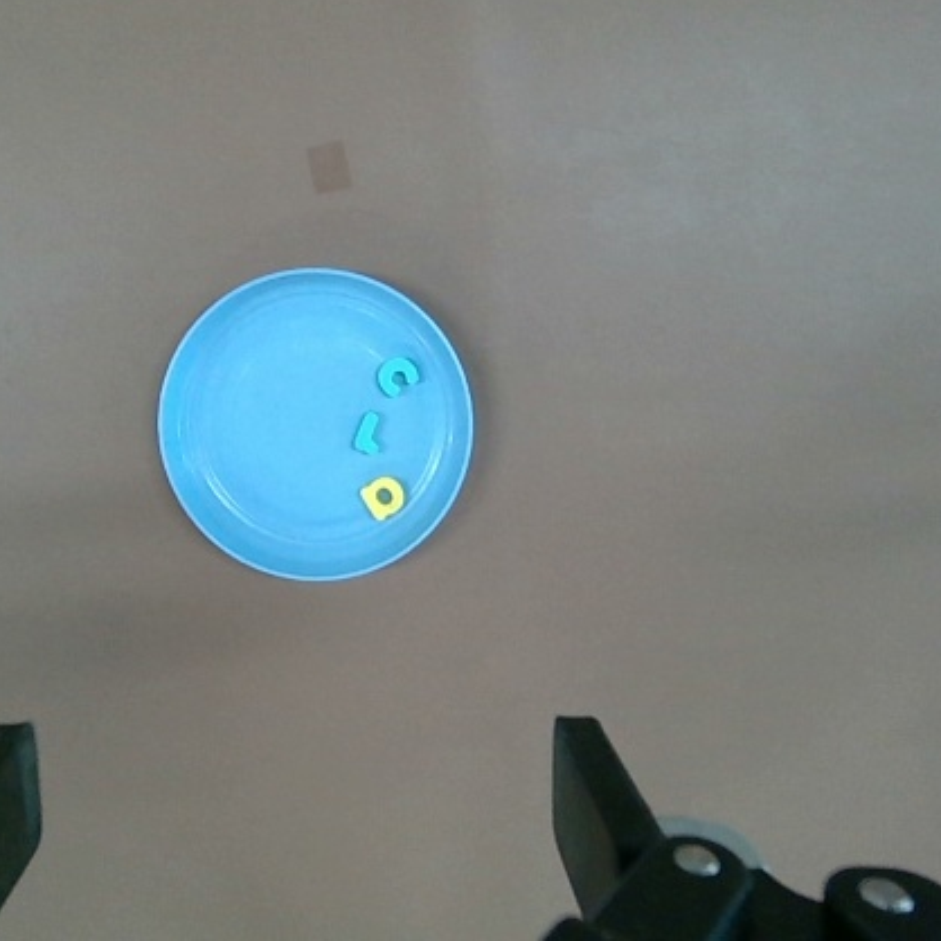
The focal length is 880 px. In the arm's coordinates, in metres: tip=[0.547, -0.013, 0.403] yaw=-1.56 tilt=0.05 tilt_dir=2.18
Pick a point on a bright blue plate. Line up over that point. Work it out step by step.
Bright blue plate: at (271, 383)
Spot straight below the gripper: (367, 434)
Error right in the picture ~ -0.061 m
Error up in the picture ~ 0.033 m
Picture right, in the arm's axes = (cos(yaw), sin(yaw)) = (cos(-1.56), sin(-1.56)) = (0.011, -1.000)
Picture up, in the arm's axes = (-sin(yaw), cos(yaw)) = (1.000, 0.011)
Move = error right * picture right + error up * picture up = -0.061 * (0.011, -1.000) + 0.033 * (1.000, 0.011) = (0.032, 0.061) m
New position = tip + move = (0.547, -0.013) + (0.032, 0.061) = (0.579, 0.048) m
Length of the move = sqrt(0.032**2 + 0.061**2) = 0.069 m
Lined up before moving (within 0.02 m)? 0.069 >= 0.02, so no
